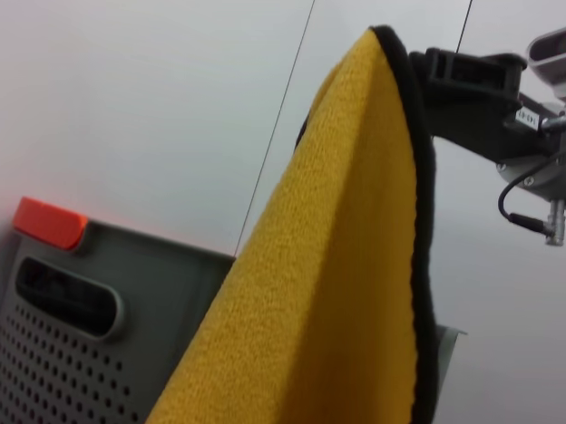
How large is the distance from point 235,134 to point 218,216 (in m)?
0.093

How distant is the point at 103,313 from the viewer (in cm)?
30.4

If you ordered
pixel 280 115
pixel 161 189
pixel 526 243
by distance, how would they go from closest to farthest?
1. pixel 161 189
2. pixel 280 115
3. pixel 526 243

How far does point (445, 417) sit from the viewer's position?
32.61 inches

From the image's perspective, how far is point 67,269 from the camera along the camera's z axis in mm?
337

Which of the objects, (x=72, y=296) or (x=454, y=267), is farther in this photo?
(x=454, y=267)

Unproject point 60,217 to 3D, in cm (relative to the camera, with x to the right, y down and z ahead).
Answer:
(-13.9, 0.4, 34.5)

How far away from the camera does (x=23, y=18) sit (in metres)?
0.420

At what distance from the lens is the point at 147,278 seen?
0.299m

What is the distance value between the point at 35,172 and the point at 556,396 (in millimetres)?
731

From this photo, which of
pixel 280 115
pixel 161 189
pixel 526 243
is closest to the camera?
pixel 161 189

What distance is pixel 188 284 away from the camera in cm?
28.7

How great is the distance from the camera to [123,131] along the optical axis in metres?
0.500

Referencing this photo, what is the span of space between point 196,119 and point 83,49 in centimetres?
13.5

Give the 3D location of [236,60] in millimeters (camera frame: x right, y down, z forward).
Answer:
(-50, -163, 595)

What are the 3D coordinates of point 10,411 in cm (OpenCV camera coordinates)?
(-17.1, 12.6, 34.7)

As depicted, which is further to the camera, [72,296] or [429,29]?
[429,29]

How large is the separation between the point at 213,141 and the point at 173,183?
0.068 metres

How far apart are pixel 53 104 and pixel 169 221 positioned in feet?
0.524

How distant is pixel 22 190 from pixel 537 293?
71.2 cm

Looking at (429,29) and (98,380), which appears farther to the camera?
(429,29)

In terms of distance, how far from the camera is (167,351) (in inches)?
11.22

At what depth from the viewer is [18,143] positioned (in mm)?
429
